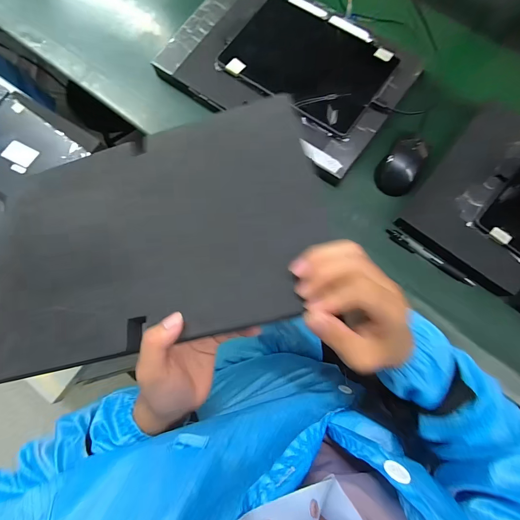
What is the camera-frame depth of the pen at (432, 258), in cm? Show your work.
Edges: (386, 229), (467, 285)
Physical size across the line of sight ≈ 14.9 cm
Size in pixels = √((467 − 386)² + (285 − 229)²) = 98 px
Focal length ≈ 280 px
Distance = focal length × physical size / size in pixels = 280 × 14.9 / 98 = 42.6 cm
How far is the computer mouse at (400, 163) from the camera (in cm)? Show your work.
Edges: (419, 139), (383, 193)
Physical size across the line of sight ≈ 10.3 cm
Size in pixels = √((419 − 383)² + (193 − 139)²) = 65 px
Distance = focal length × physical size / size in pixels = 280 × 10.3 / 65 = 44.4 cm
